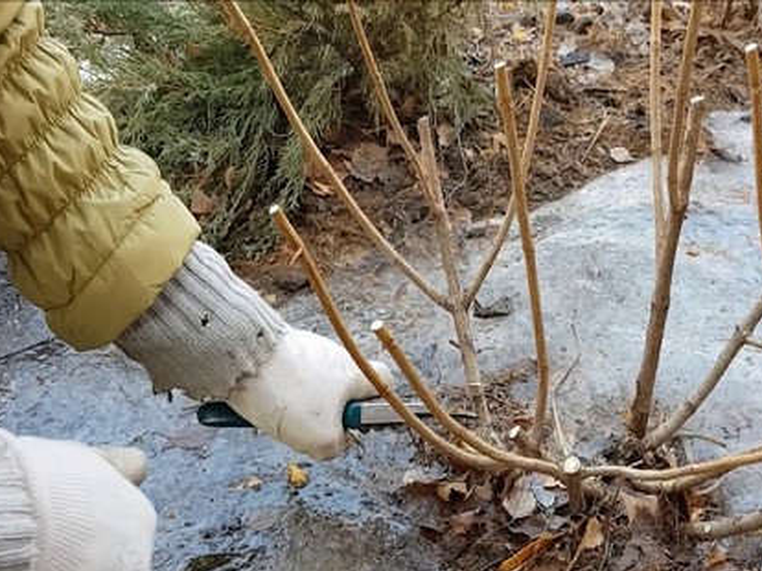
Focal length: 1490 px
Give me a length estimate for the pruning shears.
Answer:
~20.7 cm.
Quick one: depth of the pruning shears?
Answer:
~113.5 cm.
